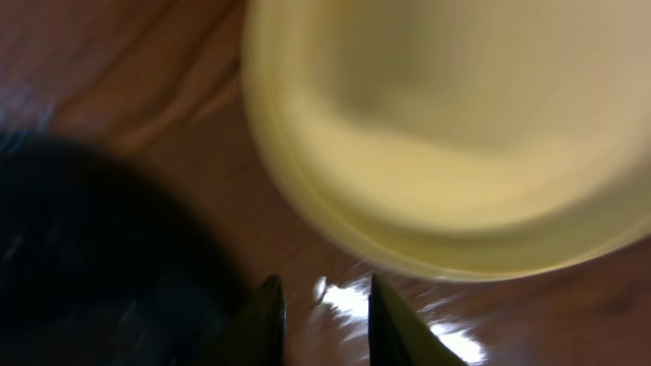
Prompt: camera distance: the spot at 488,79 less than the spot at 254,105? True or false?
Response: True

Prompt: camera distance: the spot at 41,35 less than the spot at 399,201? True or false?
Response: False

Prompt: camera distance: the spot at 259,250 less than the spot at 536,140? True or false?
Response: False

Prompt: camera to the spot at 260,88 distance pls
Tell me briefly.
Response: Along the camera's viewing axis, the spot at 260,88 is 17.1 cm out.

